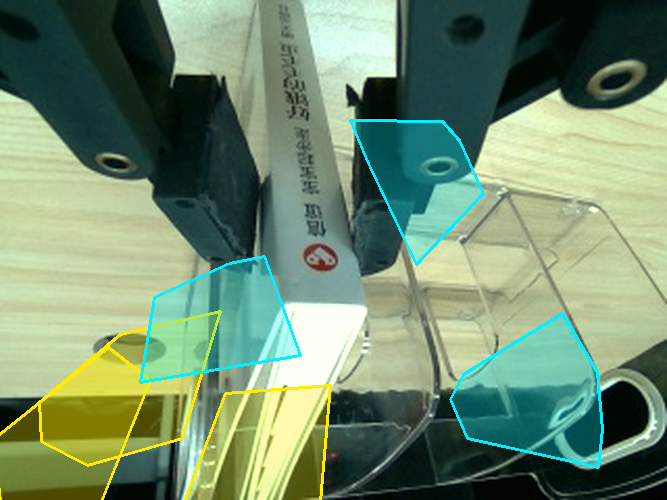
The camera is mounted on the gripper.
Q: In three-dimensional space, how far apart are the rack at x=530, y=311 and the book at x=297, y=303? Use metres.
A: 0.18
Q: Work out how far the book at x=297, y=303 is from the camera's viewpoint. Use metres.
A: 0.08
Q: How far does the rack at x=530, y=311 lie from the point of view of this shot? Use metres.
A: 0.23
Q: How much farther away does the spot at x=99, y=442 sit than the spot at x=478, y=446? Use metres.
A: 1.28
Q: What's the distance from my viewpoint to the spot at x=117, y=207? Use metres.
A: 0.23
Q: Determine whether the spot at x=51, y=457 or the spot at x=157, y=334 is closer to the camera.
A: spot at x=157, y=334
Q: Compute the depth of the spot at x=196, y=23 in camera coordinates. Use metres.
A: 0.17
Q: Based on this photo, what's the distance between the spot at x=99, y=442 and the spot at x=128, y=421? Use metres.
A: 0.27
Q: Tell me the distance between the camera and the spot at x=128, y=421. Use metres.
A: 1.80
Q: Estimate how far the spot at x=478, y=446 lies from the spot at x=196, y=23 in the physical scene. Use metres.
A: 0.25
